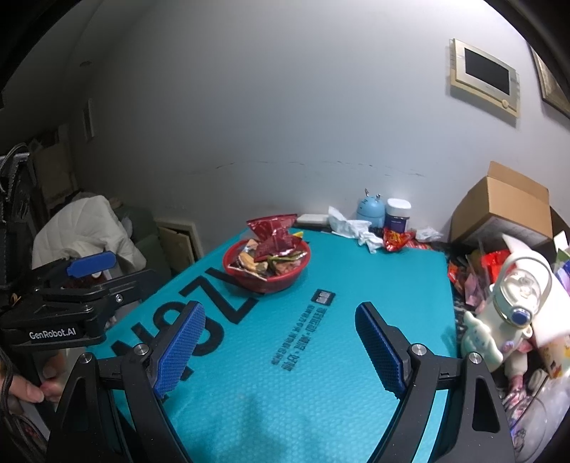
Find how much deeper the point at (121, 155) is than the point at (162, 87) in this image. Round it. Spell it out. thirty-nine centimetres
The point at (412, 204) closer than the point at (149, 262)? yes
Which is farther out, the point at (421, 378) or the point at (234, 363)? the point at (234, 363)
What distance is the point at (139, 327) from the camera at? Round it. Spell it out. thirty-five centimetres
